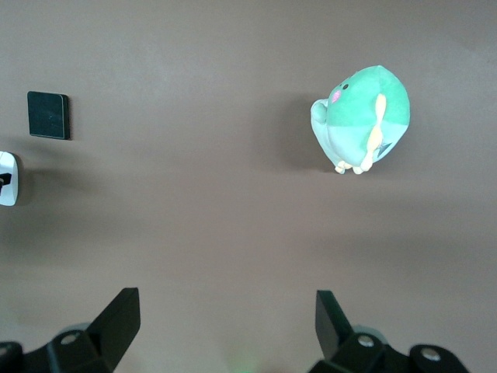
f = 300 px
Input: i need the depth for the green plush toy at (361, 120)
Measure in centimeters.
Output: roughly 36.6cm
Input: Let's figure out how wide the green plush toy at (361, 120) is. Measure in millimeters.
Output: roughly 107mm
